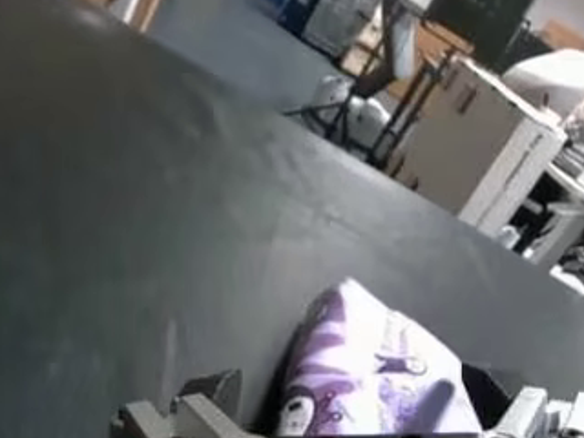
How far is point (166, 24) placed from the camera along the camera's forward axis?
409.4 cm

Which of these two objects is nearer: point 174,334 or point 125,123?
point 174,334

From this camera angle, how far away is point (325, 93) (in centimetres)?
408.7

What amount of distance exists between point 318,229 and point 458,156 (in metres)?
1.185

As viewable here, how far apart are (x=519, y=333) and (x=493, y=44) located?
1919 millimetres

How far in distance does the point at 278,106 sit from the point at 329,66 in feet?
7.633

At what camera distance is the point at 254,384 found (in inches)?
9.81

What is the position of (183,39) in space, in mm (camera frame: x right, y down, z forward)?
(-697, -1164, 3986)

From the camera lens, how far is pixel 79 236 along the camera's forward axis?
0.274m

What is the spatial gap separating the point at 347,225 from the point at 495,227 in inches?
39.85

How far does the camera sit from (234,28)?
16.688 ft

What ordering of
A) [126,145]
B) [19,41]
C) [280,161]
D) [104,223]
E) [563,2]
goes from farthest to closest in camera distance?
1. [563,2]
2. [280,161]
3. [19,41]
4. [126,145]
5. [104,223]

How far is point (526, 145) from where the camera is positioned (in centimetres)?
128.2

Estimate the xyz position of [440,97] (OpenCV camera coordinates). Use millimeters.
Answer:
(462, -374, 1837)

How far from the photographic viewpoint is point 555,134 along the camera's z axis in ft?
4.179

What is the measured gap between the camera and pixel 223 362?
0.824 feet

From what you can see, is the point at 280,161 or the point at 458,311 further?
the point at 280,161
